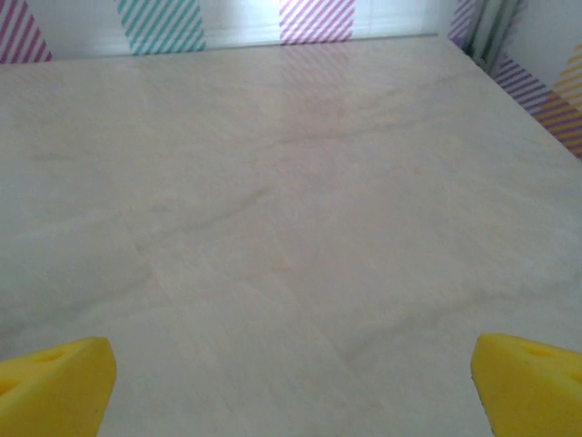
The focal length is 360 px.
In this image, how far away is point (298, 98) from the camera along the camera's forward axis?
338 mm

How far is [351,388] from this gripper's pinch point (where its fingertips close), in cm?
8.7

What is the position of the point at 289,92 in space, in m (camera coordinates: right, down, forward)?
(0.003, -0.124, 0.347)

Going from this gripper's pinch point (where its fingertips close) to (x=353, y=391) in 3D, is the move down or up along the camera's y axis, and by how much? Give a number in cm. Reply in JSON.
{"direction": "down", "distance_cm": 4.4}

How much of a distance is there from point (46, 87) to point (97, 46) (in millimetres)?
83

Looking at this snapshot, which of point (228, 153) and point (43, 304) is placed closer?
point (43, 304)

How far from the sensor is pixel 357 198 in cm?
24.7

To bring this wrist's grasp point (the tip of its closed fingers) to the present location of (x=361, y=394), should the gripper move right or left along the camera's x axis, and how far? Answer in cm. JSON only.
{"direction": "right", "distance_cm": 3.3}

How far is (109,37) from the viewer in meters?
0.40

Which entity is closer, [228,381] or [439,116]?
[228,381]

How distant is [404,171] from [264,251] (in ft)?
0.41

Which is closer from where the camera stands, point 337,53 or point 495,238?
point 495,238

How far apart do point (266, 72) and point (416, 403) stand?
0.33m

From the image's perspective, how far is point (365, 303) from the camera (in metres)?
0.19

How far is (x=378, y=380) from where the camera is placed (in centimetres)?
16.6

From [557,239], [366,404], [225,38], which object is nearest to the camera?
[366,404]

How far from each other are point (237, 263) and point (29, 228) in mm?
142

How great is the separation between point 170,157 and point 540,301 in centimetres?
26.3

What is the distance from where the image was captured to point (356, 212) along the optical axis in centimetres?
23.9

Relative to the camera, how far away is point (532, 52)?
39.8 centimetres

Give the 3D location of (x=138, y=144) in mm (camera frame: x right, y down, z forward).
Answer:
(-122, -62, 293)

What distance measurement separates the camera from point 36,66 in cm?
39.0

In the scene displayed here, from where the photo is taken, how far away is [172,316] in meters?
0.19

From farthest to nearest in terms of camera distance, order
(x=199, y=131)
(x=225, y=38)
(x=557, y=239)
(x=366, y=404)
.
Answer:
(x=225, y=38)
(x=199, y=131)
(x=557, y=239)
(x=366, y=404)

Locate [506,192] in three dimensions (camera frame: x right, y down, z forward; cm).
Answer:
(15.5, -1.9, 25.0)

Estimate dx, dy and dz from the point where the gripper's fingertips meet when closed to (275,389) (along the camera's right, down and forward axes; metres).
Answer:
(-0.007, 0.043, 0.071)

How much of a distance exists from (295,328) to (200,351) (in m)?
0.05
